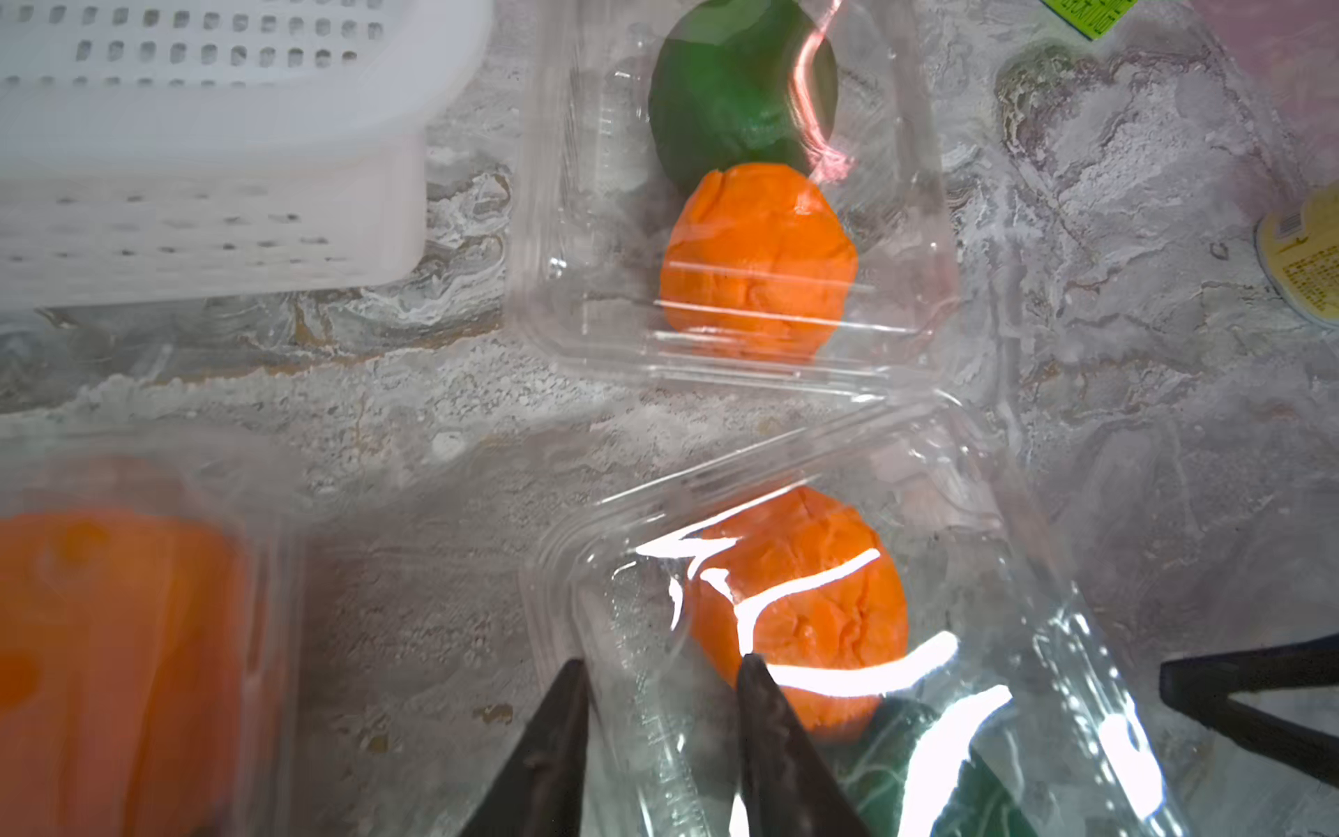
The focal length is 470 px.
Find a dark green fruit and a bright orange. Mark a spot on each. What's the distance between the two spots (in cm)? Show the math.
Dark green fruit: pixel (723, 95), depth ~ 16.4 cm
Bright orange: pixel (803, 601), depth ~ 13.2 cm
Gap in the image plane ~ 15.4 cm
Depth gap = 16.4 - 13.2 = 3.2 cm
Total distance = sqrt(gap in the image plane**2 + depth gap**2) = sqrt(15.4**2 + 3.2**2) = 15.7 cm
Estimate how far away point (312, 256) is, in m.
0.135
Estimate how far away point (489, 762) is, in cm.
14.4
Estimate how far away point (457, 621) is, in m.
0.152
